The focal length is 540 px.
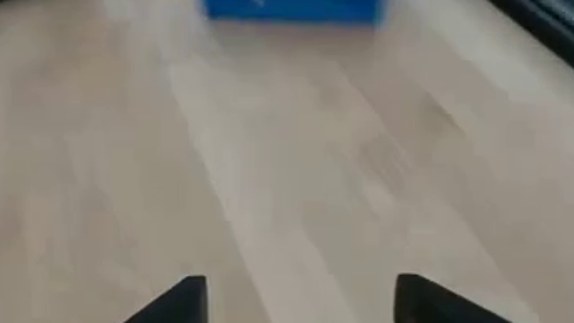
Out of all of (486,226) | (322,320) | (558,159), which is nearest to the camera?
(322,320)

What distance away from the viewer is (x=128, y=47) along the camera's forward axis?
504mm

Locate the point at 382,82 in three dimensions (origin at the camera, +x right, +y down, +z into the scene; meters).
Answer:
(0.075, -0.062, 0.445)

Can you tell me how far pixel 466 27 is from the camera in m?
0.48

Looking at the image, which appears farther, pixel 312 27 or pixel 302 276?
pixel 312 27

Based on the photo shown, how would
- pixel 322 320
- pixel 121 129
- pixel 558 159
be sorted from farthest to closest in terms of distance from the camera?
pixel 121 129
pixel 558 159
pixel 322 320

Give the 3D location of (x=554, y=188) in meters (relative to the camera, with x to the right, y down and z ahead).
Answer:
(0.172, 0.018, 0.363)

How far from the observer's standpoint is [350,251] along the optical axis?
0.34 meters

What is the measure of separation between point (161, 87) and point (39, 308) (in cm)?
21.4

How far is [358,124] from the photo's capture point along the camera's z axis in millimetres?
415

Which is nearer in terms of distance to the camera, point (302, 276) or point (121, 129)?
point (302, 276)

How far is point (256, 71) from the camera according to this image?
466 millimetres

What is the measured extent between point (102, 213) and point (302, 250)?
14.4cm

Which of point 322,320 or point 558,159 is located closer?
point 322,320

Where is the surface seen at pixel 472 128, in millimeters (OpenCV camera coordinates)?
(133, -23, 405)

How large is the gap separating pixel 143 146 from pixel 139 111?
0.136 ft

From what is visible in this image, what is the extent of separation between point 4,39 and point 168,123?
232 millimetres

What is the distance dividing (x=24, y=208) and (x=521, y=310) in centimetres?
33.4

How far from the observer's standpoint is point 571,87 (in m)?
0.43

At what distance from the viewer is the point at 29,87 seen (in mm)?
474

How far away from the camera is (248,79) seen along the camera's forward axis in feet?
1.51

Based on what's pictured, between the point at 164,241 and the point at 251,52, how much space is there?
0.672 ft

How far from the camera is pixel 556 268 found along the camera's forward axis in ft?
1.06
